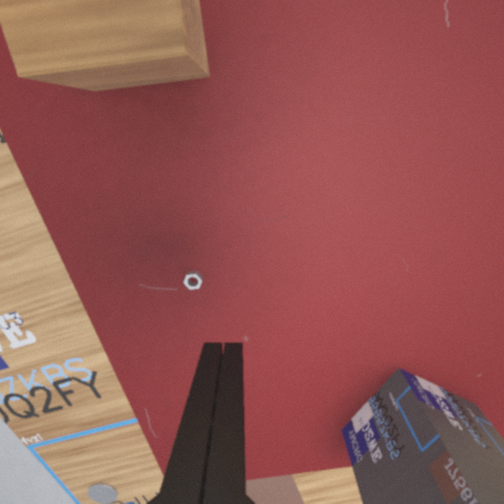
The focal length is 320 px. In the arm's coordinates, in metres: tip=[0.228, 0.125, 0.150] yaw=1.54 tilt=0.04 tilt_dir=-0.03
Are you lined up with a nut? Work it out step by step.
Nut: pixel (190, 284)
Where the gripper would land: (235, 260)
Error right in the image ≈ -0.028 m
Error up in the image ≈ -0.014 m
Image right, in the arm's axes = (cos(yaw), sin(yaw)) = (cos(1.54), sin(1.54)) = (0.031, 1.000)
Image up, in the arm's axes = (-sin(yaw), cos(yaw)) = (-1.000, 0.031)
Move = error right × image right + error up × image up = -0.028 × (0.031, 1.000) + (-0.014) × (-1.000, 0.031) = (0.013, -0.028) m
New position = tip + move = (0.228, 0.125) + (0.013, -0.028) = (0.241, 0.097) m
Length of the move = √(0.013² + (-0.028)²) = 0.031 m
Lined up (within 0.02 m)? 0.031 ≥ 0.02, so no
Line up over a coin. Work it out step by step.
Coin: pixel (102, 492)
Where the gripper would land: (235, 260)
Error right in the image ≈ -0.117 m
Error up in the image ≈ -0.218 m
Image right, in the arm's axes = (cos(yaw), sin(yaw)) = (cos(1.54), sin(1.54)) = (0.031, 1.000)
Image up, in the arm's axes = (-sin(yaw), cos(yaw)) = (-1.000, 0.031)
Move = error right × image right + error up × image up = -0.117 × (0.031, 1.000) + (-0.218) × (-1.000, 0.031) = (0.214, -0.124) m
New position = tip + move = (0.228, 0.125) + (0.214, -0.124) = (0.442, 0.001) m
Length of the move = √(0.214² + (-0.124)²) = 0.247 m
Lined up before the move (within 0.02 m)? 0.247 ≥ 0.02, so no
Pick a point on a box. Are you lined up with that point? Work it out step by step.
Box: pixel (433, 449)
Where the gripper would land: (235, 260)
Error right in the image ≈ 0.108 m
Error up in the image ≈ -0.086 m
Image right, in the arm's axes = (cos(yaw), sin(yaw)) = (cos(1.54), sin(1.54)) = (0.031, 1.000)
Image up, in the arm's axes = (-sin(yaw), cos(yaw)) = (-1.000, 0.031)
Move = error right × image right + error up × image up = 0.108 × (0.031, 1.000) + (-0.086) × (-1.000, 0.031) = (0.089, 0.105) m
New position = tip + move = (0.228, 0.125) + (0.089, 0.105) = (0.317, 0.230) m
Length of the move = √(0.089² + 0.105²) = 0.138 m
Lined up (within 0.02 m)? 0.138 ≥ 0.02, so no
